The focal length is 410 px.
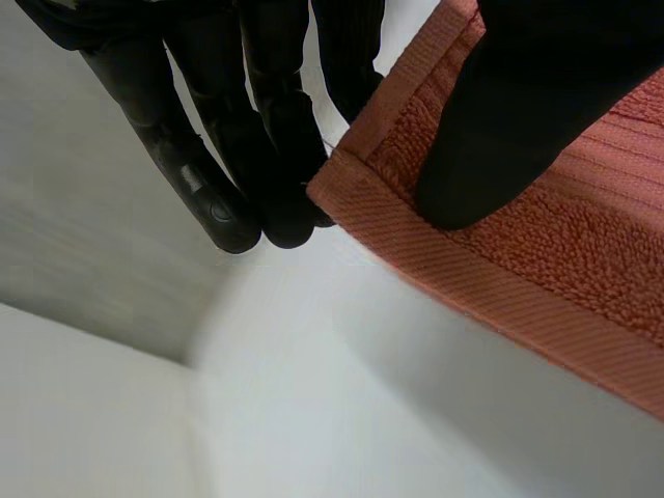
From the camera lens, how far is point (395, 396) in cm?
30.4

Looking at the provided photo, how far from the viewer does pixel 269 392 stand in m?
0.441

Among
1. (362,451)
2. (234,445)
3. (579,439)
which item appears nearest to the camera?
(579,439)

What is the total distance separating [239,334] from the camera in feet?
1.853

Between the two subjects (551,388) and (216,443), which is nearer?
(551,388)

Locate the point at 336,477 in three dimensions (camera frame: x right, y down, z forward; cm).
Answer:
(0.3, 17.3, 31.0)

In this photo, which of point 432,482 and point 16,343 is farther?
point 16,343

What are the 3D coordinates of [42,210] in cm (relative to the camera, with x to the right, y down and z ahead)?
(-36.6, -5.3, 50.7)

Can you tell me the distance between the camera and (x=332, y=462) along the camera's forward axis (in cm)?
32.2

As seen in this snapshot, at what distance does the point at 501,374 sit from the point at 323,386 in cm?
17.8

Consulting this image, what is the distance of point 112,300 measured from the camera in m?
0.571

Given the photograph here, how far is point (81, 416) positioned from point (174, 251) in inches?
9.30

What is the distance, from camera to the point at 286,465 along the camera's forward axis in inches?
14.22

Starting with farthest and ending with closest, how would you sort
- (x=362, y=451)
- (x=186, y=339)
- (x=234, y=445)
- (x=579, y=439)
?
(x=186, y=339)
(x=234, y=445)
(x=362, y=451)
(x=579, y=439)

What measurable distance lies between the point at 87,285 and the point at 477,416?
0.526 m

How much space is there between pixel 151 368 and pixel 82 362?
0.092 metres

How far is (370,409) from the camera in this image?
0.318 m

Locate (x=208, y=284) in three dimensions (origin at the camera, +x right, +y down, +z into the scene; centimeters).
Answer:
(-18.9, 4.9, 61.6)

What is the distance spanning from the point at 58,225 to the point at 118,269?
91 mm

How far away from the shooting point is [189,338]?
628mm

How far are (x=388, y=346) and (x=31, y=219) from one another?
1.549ft

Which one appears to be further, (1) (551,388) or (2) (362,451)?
(2) (362,451)

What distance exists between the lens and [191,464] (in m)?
0.450
